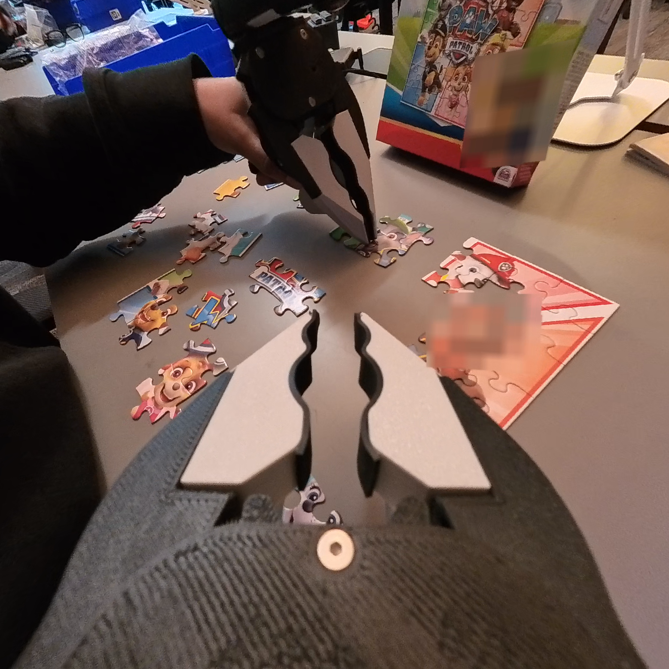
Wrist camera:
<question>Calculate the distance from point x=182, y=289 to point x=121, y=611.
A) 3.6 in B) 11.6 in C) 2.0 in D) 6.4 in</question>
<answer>B) 11.6 in</answer>
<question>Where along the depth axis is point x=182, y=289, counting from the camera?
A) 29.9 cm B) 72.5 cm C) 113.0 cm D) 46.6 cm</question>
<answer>A) 29.9 cm</answer>
